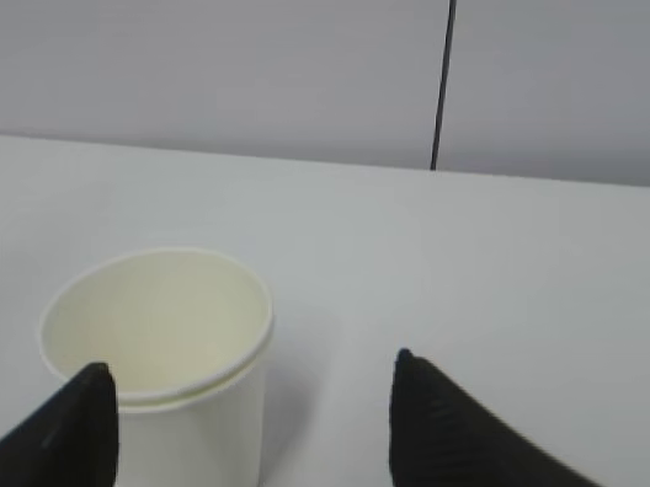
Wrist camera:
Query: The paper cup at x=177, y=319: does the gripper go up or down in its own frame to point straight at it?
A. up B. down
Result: B.
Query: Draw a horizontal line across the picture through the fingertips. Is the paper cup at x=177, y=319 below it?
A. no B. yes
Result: A.
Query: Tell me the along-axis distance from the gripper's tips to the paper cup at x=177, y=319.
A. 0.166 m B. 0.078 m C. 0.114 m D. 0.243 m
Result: C.
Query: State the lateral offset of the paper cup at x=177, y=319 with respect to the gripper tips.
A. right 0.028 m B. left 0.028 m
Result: B.
